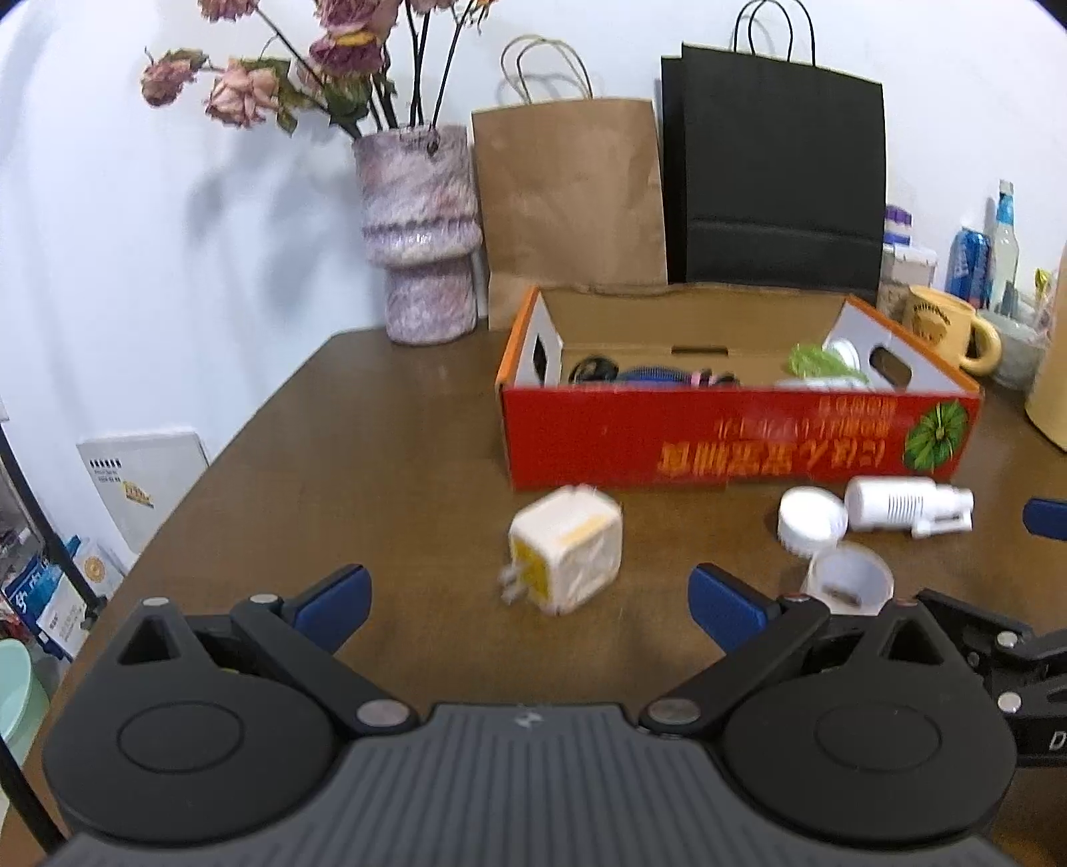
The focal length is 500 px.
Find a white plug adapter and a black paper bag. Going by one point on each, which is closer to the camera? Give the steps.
White plug adapter: at (568, 557), depth ≈ 20.3 cm
Black paper bag: at (779, 166), depth ≈ 42.0 cm
Depths: 20.3 < 42.0
Closer to the camera: white plug adapter
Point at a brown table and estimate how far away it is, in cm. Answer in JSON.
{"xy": [373, 425], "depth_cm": 38.8}
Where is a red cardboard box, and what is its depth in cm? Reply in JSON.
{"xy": [733, 440], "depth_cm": 26.8}
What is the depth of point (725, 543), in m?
0.25
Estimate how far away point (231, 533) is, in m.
0.28
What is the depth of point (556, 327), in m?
0.47
